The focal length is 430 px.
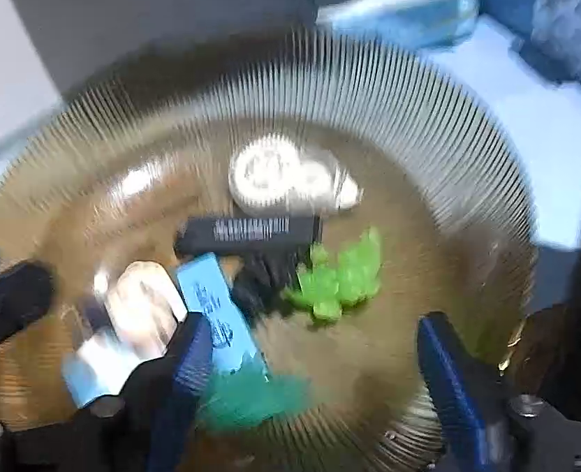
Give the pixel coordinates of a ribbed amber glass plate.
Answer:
(447,135)

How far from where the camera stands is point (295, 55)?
0.251 metres

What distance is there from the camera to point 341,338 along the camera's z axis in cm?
19.9

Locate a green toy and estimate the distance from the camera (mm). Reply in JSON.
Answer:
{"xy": [342, 275], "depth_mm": 199}

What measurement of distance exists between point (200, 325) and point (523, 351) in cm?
14.6

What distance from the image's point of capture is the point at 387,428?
16.3 cm

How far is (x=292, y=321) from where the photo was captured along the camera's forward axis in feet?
0.685

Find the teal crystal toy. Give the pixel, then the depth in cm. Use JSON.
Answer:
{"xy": [251, 397], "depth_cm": 17.4}

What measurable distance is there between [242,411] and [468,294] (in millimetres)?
113

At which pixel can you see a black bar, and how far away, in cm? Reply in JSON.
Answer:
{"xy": [251, 233], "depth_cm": 23.0}

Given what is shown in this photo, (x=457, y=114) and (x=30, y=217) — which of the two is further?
(x=30, y=217)

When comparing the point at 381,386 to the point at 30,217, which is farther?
the point at 30,217

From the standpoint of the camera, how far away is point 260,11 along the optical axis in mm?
350

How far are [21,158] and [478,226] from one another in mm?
251

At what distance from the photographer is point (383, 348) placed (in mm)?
191

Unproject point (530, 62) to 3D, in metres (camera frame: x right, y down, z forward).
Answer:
(0.201, -0.144, 0.299)

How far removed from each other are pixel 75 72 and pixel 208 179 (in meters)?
0.192

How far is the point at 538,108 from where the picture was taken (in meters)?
0.268

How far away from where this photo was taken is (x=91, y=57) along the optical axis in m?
0.333

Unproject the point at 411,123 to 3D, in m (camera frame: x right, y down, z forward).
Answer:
(0.067, -0.062, 0.227)

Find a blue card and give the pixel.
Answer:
[216,310]

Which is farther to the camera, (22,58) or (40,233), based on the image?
(22,58)
